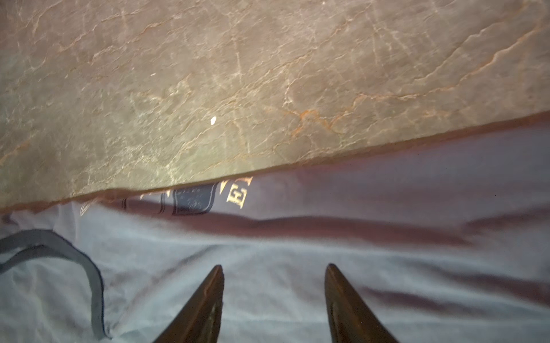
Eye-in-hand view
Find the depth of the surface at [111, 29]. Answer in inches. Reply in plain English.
The photo places the surface at [111, 29] at a depth of 9.8 inches.
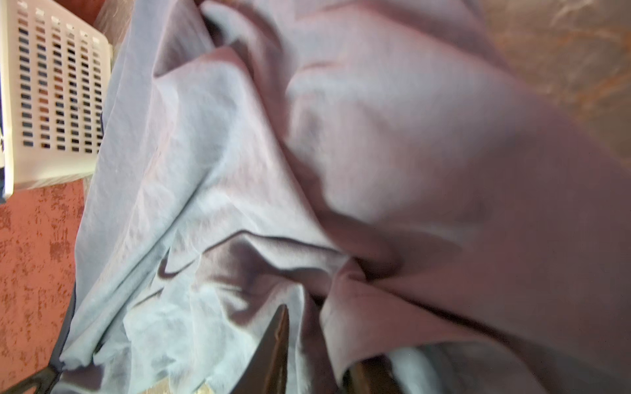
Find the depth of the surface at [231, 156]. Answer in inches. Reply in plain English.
The photo places the surface at [231, 156] at a depth of 5.0 inches.
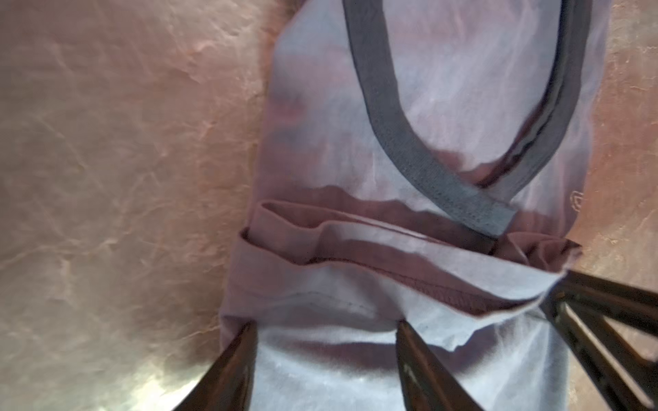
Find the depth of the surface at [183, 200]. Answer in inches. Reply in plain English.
The photo places the surface at [183, 200] at a depth of 3.5 inches.
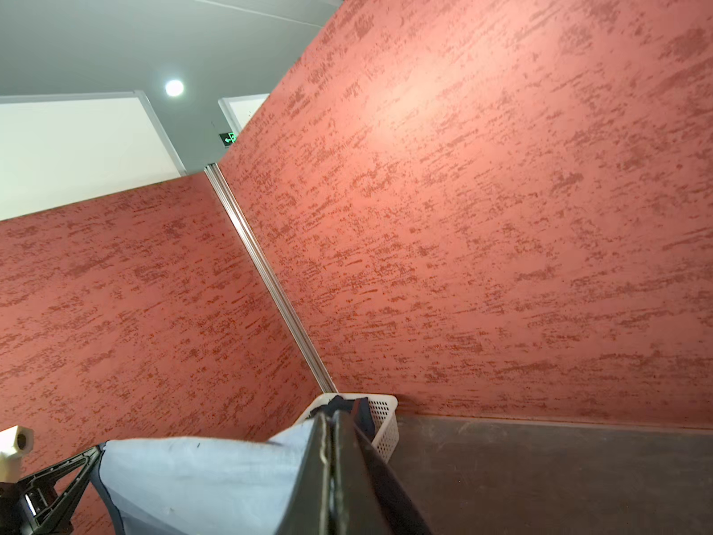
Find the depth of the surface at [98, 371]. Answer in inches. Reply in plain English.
The photo places the surface at [98, 371] at a depth of 25.2 inches.
